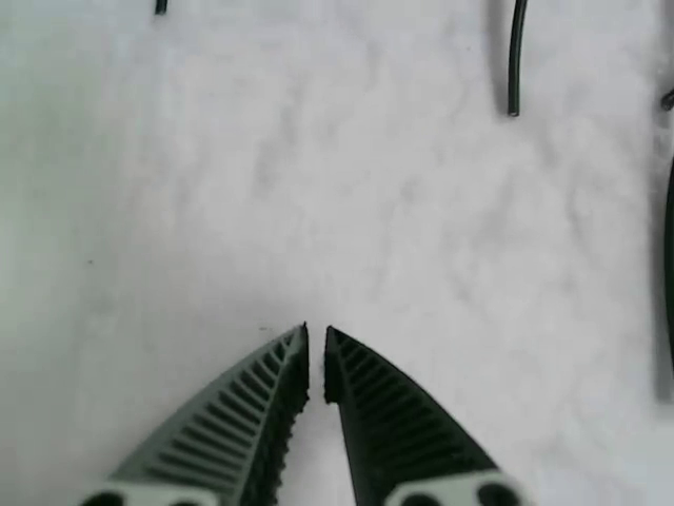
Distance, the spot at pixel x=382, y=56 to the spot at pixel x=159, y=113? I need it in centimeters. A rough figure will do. 7 centimeters
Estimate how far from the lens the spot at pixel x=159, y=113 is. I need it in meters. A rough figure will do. 0.15 meters
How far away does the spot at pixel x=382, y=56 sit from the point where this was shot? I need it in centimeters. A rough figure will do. 15 centimeters
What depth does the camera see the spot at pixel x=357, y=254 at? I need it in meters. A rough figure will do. 0.14 meters
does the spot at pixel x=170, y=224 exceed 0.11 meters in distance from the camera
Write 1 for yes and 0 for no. 1
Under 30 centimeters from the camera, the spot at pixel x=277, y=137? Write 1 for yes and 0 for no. 1
